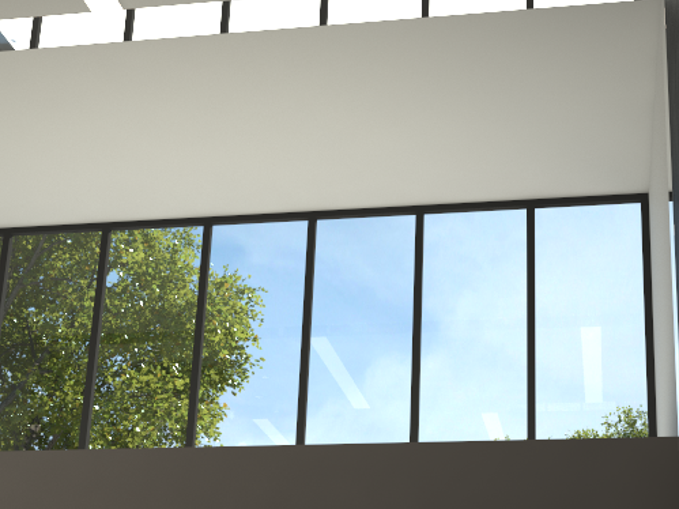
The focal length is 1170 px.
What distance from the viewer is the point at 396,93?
8.01m

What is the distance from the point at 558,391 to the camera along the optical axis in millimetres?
8495

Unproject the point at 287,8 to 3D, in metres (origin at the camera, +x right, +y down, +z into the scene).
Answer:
(-0.29, -1.42, 7.29)

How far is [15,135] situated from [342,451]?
3.93m

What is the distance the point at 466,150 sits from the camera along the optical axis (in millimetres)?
8609

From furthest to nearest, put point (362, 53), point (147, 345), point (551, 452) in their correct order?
point (147, 345) > point (362, 53) > point (551, 452)

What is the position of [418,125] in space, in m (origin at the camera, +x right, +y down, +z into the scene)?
(0.55, -0.87, 8.35)

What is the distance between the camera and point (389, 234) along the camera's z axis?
30.7 feet

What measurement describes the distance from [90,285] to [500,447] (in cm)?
475

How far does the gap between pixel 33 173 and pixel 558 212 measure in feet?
13.2

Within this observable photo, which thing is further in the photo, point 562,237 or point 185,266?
point 185,266

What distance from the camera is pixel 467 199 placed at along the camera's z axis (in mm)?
9249

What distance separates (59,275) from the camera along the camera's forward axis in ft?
32.3

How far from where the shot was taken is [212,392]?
9096 mm

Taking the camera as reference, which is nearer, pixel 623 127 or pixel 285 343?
pixel 623 127

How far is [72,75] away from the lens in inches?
317

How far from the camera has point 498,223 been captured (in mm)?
9187

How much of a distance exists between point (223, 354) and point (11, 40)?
2.78 meters

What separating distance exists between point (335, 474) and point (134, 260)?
4099 mm

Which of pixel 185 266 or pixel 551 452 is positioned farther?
pixel 185 266

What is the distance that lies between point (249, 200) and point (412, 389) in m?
2.03

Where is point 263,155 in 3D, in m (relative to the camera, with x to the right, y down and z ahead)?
(-0.55, -0.70, 8.84)

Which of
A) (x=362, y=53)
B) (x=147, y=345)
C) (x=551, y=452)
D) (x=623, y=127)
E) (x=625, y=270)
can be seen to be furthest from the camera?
(x=147, y=345)
